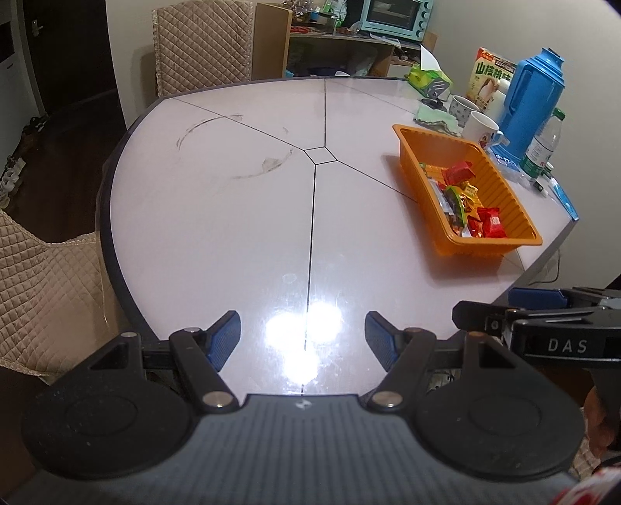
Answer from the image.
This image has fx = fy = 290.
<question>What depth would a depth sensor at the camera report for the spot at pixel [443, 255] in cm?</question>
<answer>39.6</answer>
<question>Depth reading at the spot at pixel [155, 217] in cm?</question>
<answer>37.4</answer>
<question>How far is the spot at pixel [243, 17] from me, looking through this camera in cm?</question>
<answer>94.7</answer>
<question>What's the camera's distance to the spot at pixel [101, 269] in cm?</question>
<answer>31.8</answer>
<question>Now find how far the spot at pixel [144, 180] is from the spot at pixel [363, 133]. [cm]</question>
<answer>43.8</answer>
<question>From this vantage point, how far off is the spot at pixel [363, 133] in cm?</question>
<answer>57.3</answer>
